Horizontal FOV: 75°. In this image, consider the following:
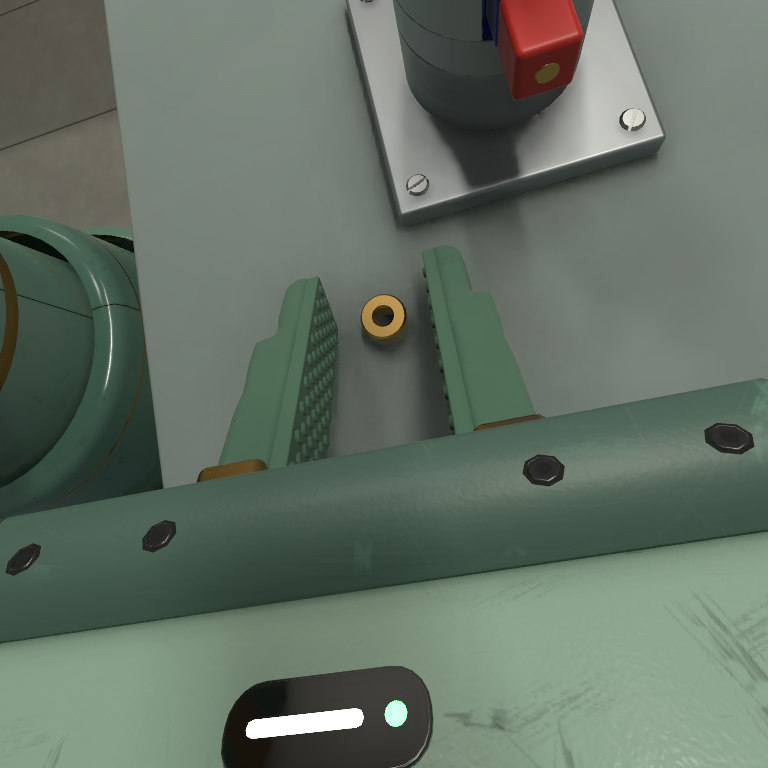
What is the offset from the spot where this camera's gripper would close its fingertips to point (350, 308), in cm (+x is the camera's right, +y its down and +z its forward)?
(-0.9, 0.4, 0.9)

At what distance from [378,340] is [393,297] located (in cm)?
1.4

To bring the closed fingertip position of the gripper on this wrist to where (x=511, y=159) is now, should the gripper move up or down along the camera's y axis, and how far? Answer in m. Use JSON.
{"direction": "up", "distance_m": 0.040}

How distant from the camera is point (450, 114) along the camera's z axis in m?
0.150

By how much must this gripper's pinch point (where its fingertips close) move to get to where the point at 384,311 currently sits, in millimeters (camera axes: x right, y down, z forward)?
(2, 5, 3)

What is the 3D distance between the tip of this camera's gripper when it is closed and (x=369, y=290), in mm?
10

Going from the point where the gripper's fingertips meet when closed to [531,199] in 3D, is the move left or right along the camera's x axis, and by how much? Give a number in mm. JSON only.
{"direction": "right", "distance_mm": 48}

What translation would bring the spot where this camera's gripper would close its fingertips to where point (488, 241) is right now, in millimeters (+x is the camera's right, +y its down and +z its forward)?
(34, -17, 5)

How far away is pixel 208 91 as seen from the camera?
0.184 metres

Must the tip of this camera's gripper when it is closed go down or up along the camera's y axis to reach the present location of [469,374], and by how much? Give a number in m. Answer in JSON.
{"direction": "down", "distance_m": 0.026}

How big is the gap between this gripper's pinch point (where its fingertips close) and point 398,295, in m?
0.009

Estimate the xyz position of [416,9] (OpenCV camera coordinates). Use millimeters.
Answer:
(8, -91, 121)

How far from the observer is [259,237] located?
0.170 m

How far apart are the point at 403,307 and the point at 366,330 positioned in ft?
0.042

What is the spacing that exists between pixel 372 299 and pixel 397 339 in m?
0.014

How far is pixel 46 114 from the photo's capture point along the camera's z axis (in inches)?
48.17

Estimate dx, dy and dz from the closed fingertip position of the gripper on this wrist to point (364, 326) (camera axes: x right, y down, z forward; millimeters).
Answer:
(-4, 10, -1)

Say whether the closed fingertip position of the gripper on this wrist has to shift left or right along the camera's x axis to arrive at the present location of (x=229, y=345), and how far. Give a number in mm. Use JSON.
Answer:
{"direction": "left", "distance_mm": 49}

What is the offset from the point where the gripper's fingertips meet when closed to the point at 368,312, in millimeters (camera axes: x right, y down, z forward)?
(-3, 6, -1)

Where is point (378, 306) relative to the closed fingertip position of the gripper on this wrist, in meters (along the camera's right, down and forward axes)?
(0.000, 0.004, -0.001)
